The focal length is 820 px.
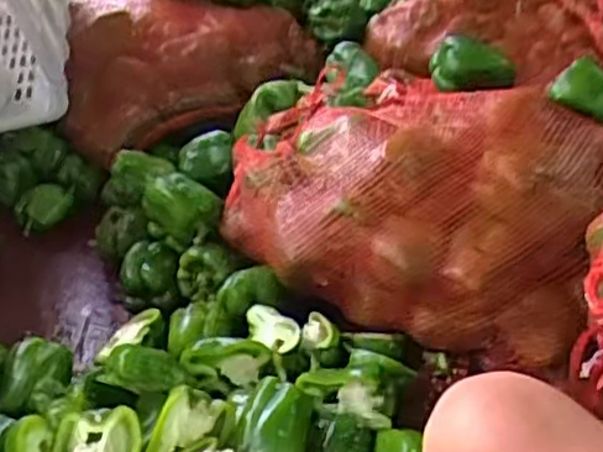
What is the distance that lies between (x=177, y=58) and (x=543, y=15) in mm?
672

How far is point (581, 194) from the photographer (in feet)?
2.761

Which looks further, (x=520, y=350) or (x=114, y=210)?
(x=114, y=210)

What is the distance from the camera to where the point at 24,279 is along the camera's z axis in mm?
1073

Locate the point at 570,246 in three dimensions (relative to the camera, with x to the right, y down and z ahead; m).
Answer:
(0.270, 0.020, 0.825)

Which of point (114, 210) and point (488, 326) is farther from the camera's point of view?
point (114, 210)

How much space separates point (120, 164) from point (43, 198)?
175mm

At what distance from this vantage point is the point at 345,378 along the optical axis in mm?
774

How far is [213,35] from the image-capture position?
1.372 meters

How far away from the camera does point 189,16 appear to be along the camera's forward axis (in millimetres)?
1373

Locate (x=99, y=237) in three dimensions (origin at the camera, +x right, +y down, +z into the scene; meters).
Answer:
(-0.272, 0.016, 1.107)

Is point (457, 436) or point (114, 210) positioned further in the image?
point (114, 210)

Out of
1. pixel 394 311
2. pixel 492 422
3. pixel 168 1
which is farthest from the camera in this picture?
pixel 168 1

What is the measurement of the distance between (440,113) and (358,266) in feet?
0.785

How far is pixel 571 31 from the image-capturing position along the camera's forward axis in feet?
4.820

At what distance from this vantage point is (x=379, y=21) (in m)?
1.582

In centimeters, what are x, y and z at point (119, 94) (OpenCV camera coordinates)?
(-26.5, -19.2, 119.9)

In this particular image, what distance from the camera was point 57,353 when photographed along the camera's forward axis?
805mm

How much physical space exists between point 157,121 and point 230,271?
0.372 m

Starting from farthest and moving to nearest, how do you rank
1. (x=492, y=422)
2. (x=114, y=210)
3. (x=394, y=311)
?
(x=114, y=210), (x=394, y=311), (x=492, y=422)

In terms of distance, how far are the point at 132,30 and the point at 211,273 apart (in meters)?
0.520

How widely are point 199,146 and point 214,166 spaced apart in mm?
40

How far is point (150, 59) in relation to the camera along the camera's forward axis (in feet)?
4.103
